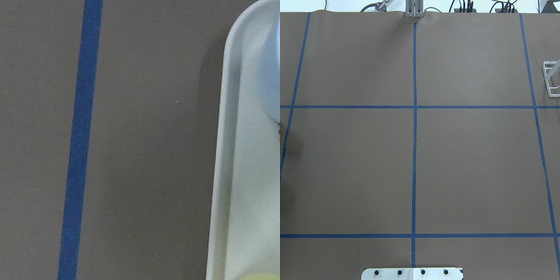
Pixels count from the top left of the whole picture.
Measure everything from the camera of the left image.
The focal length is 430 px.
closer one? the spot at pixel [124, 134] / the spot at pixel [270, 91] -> The spot at pixel [270, 91] is in front.
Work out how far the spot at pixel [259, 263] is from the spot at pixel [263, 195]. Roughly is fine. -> They're about 0.04 meters apart.
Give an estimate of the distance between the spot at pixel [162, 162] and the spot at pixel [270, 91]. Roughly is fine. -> 0.07 meters
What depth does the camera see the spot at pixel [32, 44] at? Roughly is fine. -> Somewhere near 0.24 meters.
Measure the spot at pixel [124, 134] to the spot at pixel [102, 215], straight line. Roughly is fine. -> approx 0.05 meters
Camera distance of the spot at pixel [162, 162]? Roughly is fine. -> Close to 0.23 meters.
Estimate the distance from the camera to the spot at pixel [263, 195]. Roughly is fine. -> The camera is 0.23 meters from the spot at pixel [263, 195].
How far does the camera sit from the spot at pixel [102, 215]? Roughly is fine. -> That's 0.23 meters.
